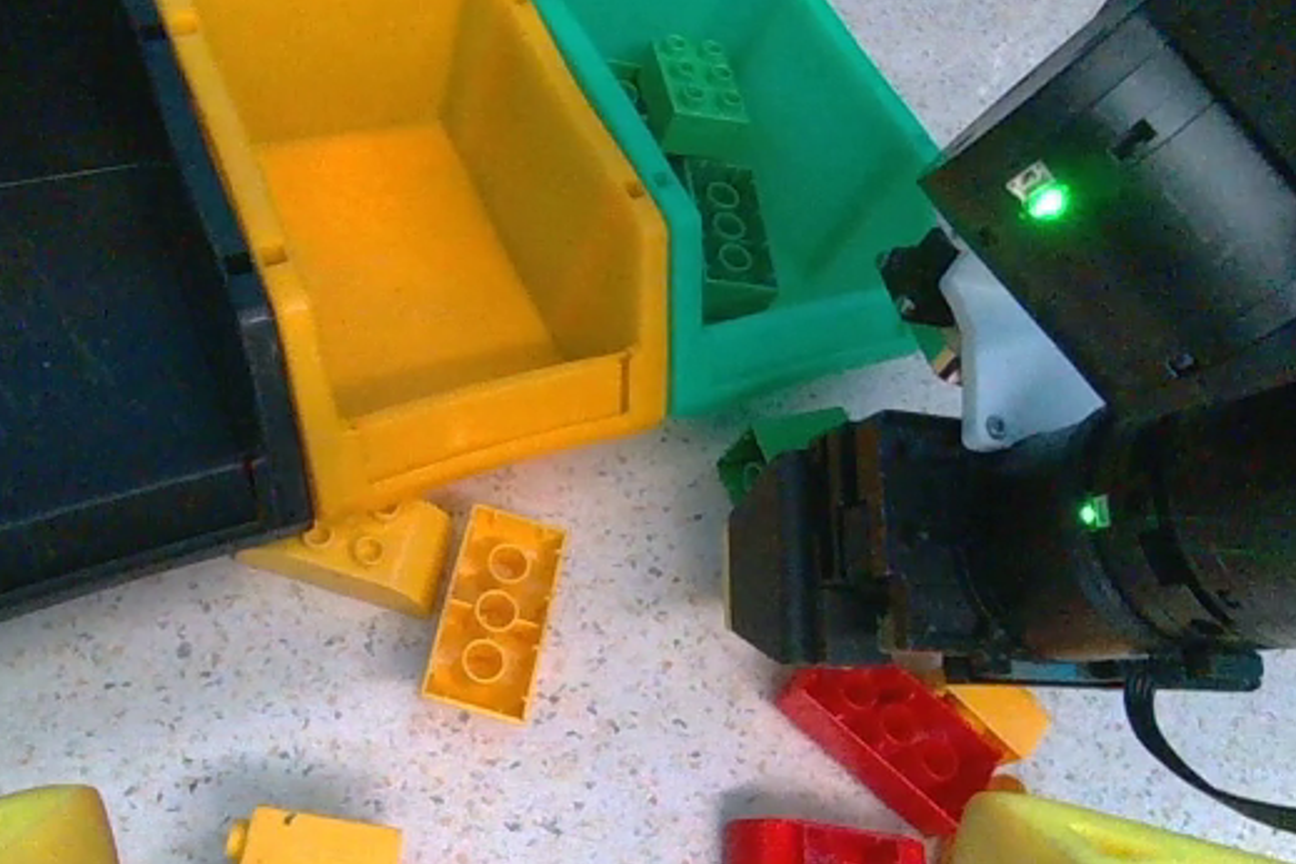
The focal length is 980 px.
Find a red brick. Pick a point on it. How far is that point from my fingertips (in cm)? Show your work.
Where the fingertips would meet: pixel (530, 845), depth: about 9.3 cm
Red brick: pixel (892, 742), depth: about 30.2 cm
Forward = object depth - fingertip depth = 30.2 - 9.3 = 20.9 cm
Right of the fingertips: about 11.6 cm
Down from the fingertips: about 4.5 cm
Total distance = sqrt(forward^2 + right^2 + down^2) = sqrt(20.9^2 + 11.6^2 + 4.5^2) = 24.3 cm
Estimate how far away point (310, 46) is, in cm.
34.1
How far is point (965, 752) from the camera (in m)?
0.304
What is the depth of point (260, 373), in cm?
25.7
